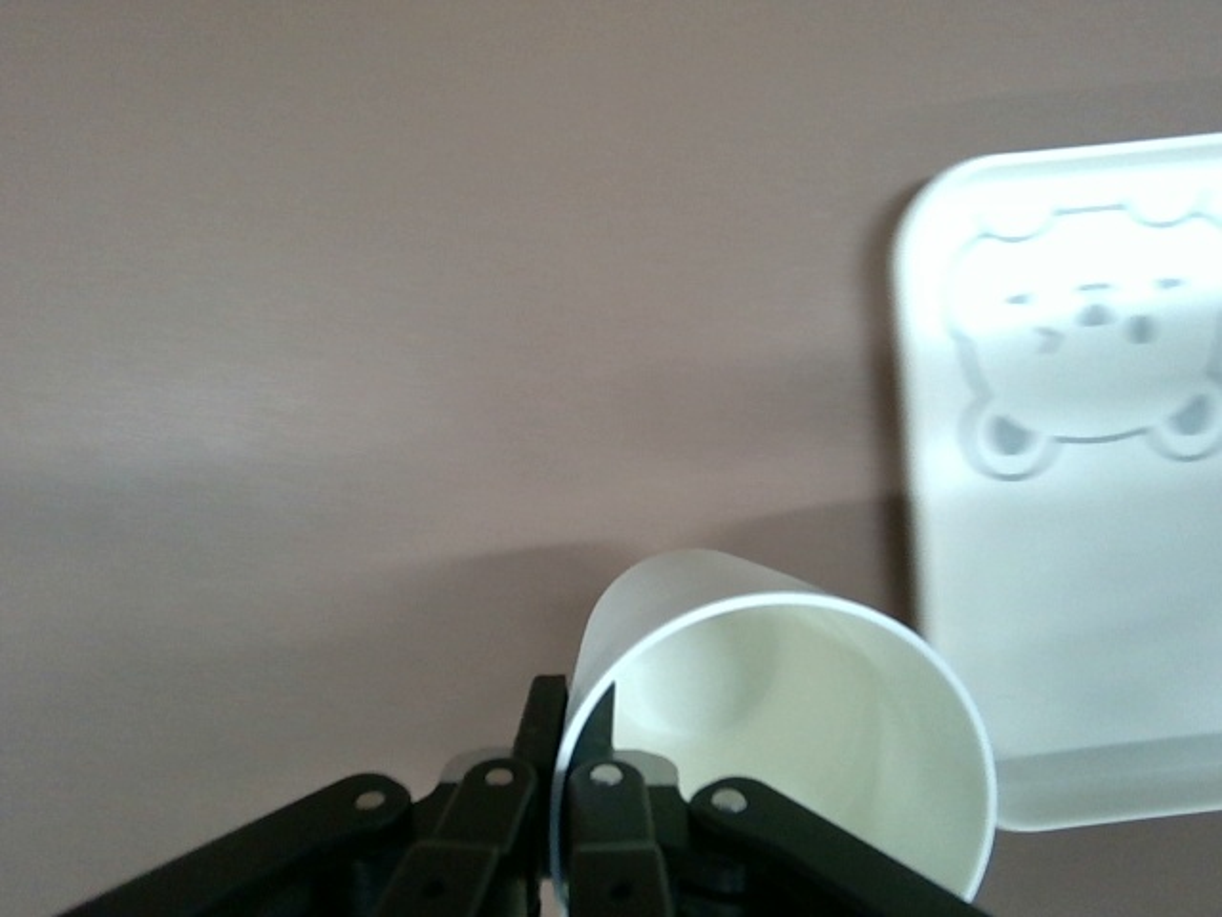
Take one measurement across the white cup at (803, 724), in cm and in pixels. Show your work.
True size ≈ 7.6 cm
Endpoints: (566, 723), (980, 725)
Apparent size = √((980 − 566)² + (725 − 723)²) = 414 px
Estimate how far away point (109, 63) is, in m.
0.233
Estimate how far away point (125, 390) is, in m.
0.240
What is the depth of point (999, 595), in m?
0.249
